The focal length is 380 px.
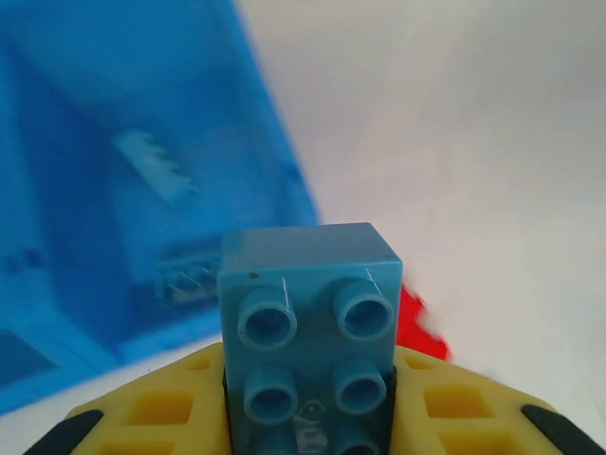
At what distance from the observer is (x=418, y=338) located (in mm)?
271

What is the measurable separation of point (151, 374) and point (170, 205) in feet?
0.753

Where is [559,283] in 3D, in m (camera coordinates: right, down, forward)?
(0.213, 0.046, 0.314)

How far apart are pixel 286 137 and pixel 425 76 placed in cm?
20.7

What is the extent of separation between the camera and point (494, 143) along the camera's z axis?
34.1cm

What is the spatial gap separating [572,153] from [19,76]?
43.6 cm

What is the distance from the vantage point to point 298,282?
0.067m

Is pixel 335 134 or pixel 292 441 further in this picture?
pixel 335 134

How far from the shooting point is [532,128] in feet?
1.135

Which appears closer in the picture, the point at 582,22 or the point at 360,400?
the point at 360,400

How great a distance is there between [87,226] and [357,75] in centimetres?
25.8

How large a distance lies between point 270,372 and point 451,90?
13.86 inches

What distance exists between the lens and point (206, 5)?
0.876 ft

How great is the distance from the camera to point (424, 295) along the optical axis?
0.308 m

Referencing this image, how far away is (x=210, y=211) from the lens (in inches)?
12.33

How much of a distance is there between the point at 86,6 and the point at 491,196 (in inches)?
13.27

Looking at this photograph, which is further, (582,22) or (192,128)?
(582,22)

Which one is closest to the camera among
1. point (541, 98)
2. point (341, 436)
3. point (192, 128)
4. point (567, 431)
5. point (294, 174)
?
point (567, 431)

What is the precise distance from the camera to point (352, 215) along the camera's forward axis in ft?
1.053

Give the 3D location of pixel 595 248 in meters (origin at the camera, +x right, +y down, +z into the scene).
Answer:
(0.250, 0.018, 0.322)

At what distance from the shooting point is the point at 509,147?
34.1cm

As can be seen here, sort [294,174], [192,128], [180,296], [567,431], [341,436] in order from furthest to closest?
[192,128] > [180,296] > [294,174] > [341,436] > [567,431]

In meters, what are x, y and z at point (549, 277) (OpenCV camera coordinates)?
(0.206, 0.041, 0.315)
